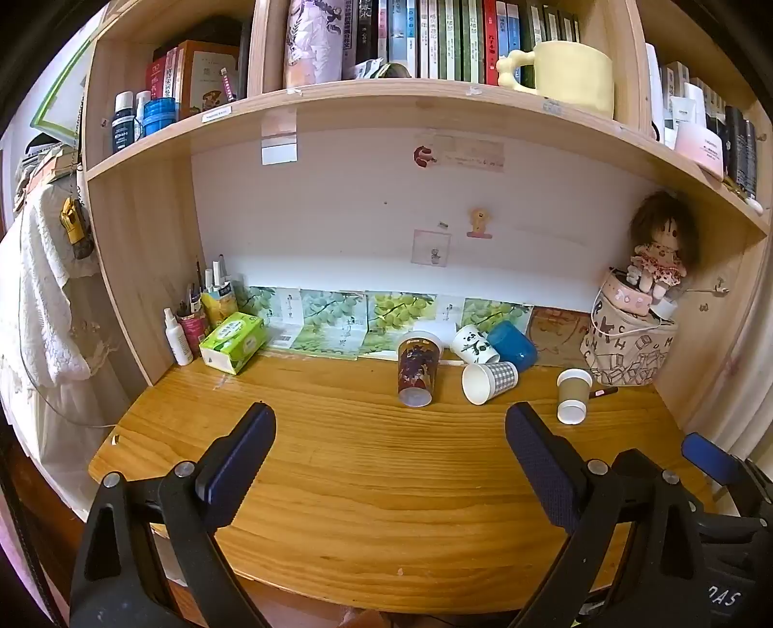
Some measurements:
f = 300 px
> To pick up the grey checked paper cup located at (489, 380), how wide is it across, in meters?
0.059
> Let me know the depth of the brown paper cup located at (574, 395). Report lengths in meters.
0.425
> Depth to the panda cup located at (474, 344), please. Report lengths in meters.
0.548
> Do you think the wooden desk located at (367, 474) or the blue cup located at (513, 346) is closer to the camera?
wooden desk
